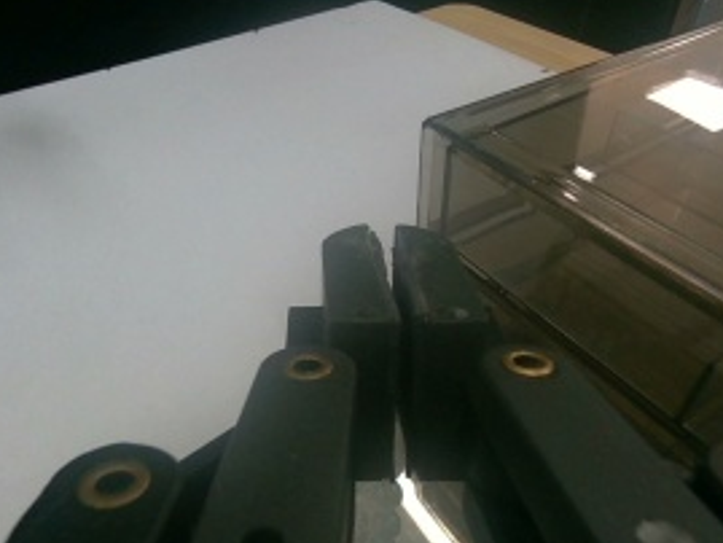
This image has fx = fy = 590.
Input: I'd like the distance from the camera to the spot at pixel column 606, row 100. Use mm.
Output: Around 165 mm.
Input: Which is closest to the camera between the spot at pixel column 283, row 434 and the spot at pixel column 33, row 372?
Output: The spot at pixel column 283, row 434.
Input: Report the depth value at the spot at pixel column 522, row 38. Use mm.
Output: Around 458 mm.
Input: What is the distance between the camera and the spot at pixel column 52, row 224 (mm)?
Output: Around 287 mm.
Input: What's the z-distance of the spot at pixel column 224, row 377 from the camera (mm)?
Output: Around 215 mm.
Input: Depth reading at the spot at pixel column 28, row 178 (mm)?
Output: Around 318 mm.
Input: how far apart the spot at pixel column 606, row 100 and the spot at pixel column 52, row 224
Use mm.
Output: Around 256 mm.
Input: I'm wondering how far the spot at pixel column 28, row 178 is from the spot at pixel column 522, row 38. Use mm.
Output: Around 364 mm.
